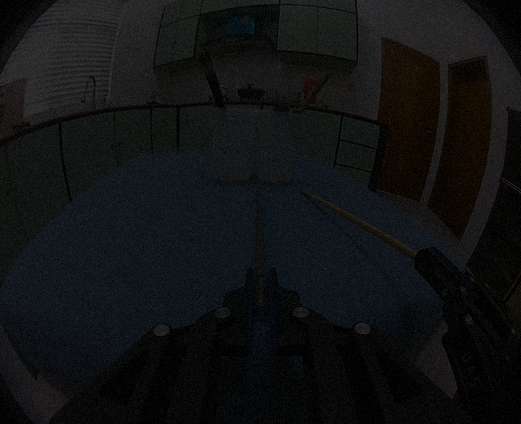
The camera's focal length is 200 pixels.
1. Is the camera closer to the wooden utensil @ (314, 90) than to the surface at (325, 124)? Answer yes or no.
Yes.
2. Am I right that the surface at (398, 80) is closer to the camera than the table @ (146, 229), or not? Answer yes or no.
No.
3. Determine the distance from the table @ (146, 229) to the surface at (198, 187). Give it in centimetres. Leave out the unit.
12.7
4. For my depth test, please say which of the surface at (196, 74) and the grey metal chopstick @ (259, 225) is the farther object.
surface at (196, 74)
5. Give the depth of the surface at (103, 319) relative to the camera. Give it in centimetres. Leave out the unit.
8.9
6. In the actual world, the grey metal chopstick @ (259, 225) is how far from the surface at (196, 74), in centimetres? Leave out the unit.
280.4
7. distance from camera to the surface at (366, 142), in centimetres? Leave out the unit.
152.6
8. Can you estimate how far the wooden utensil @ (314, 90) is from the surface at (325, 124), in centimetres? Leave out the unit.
150.6
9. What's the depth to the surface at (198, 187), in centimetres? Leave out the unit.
29.5
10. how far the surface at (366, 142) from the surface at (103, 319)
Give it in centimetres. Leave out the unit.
195.1
